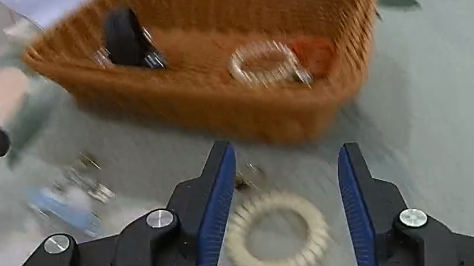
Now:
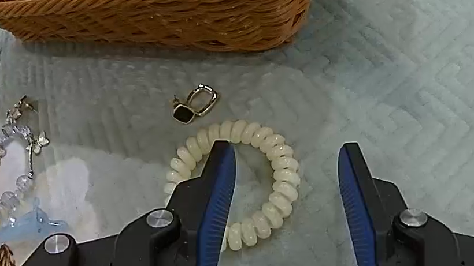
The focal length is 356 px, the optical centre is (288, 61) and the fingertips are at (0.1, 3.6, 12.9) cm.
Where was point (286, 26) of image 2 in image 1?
[318, 130]
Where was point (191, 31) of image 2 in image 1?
[244, 125]
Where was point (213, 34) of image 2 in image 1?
[262, 130]
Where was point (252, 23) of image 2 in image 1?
[294, 127]
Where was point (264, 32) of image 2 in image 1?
[302, 134]
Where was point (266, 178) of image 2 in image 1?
[302, 235]
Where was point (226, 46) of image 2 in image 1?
[271, 139]
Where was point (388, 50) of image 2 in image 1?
[389, 149]
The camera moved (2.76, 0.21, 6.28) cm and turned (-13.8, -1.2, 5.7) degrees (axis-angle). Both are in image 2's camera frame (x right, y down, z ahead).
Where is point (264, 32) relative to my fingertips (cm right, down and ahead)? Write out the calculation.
In image 1: (302, 134)
Lens distortion: small
Corrected for the turn = (302, 134) rotated by (13.8, 1.2, -5.7) degrees = (312, 45)
Parallax in x = 312 - 264 = 48 px
Pixels from centre = 312 - 288 = 24 px
Depth = (focal length × move right - pixels from centre × move ahead) / parallax = (356 × 2.76 - 24 × 6.28) / 48 = (982.56 - 150.72) / 48 = 831.84 / 48 = 17.3 cm
Right of the camera = (x - centre x) × depth / focal length = (264 - 288) × 17.3 / 356 = -1.2 cm
Down from the camera = (y - centre y) × depth / focal length = (32 - 61) × 17.3 / 356 = -1.4 cm
Offset = (right, down, depth) - fingertips = (-1.2, -1.4, 17.3) - (0.1, 3.6, 12.9) = (-1.3, -5.0, 4.4) cm
If I closed now, would that point be between the fingertips? no
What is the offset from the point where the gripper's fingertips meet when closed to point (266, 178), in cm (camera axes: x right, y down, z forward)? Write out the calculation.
In image 1: (302, 235)
Lens distortion: too large to triangulate
Estimated depth ≈ 13.6 cm
Right of the camera ≈ -0.9 cm
Down from the camera ≈ 4.7 cm
Offset = (right, down, depth) - fingertips = (-0.9, 4.7, 13.6) - (0.1, 3.6, 12.9) = (-1.0, 1.1, 0.7) cm
If I closed now, would that point be between the fingertips? maybe
